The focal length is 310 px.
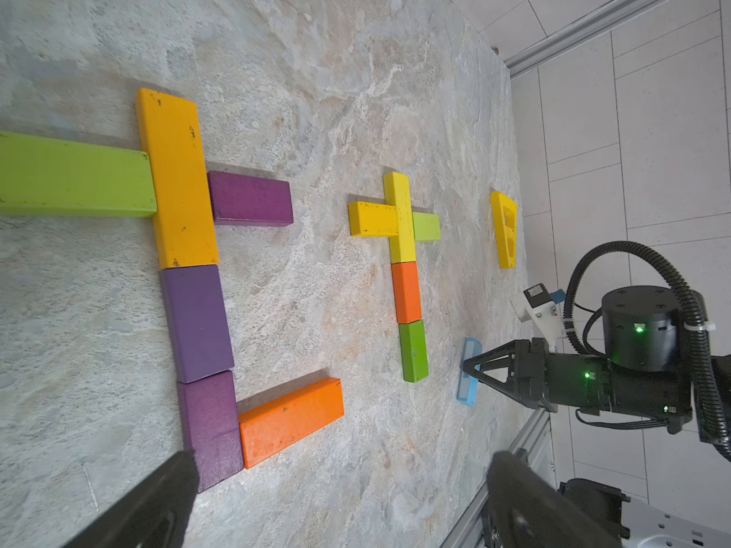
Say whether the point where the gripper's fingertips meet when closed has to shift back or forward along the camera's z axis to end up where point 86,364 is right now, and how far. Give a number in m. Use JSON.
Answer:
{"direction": "forward", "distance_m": 0.045}

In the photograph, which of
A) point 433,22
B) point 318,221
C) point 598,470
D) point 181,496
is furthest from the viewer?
point 598,470

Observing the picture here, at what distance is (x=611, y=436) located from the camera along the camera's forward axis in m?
0.70

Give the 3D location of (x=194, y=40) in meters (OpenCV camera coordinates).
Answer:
(-0.109, -0.139, 0.193)

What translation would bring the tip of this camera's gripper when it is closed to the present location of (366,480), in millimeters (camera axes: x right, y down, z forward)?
(7, 122, 180)

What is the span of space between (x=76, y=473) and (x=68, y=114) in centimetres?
16.1

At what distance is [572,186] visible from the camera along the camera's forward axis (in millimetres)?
714

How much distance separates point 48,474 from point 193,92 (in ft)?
0.67

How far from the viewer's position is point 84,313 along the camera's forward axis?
139 mm

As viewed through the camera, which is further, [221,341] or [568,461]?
[568,461]

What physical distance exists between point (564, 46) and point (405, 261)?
665 millimetres

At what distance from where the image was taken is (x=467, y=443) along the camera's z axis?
1.401 feet

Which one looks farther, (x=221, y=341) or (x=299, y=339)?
(x=299, y=339)

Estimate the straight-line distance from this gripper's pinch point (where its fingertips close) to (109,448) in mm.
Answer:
133

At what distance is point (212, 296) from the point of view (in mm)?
173

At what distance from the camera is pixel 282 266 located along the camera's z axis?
227mm

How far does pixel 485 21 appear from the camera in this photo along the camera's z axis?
1.935ft

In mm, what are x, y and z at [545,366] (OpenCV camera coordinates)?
(212, 104, 375)

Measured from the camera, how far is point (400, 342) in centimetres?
33.0

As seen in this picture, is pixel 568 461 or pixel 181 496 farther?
pixel 568 461

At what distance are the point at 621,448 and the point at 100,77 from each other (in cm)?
98.9

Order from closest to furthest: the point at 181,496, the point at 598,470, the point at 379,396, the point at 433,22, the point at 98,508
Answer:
the point at 181,496, the point at 98,508, the point at 379,396, the point at 433,22, the point at 598,470

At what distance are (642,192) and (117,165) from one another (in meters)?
0.84

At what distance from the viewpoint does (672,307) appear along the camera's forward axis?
0.972 ft

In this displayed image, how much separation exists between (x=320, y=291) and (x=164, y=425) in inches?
5.32

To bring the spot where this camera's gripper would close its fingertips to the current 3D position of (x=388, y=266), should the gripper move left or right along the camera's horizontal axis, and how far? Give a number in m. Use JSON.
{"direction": "right", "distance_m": 0.029}

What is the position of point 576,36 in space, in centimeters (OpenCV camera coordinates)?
(41.9, -44.4, 66.7)
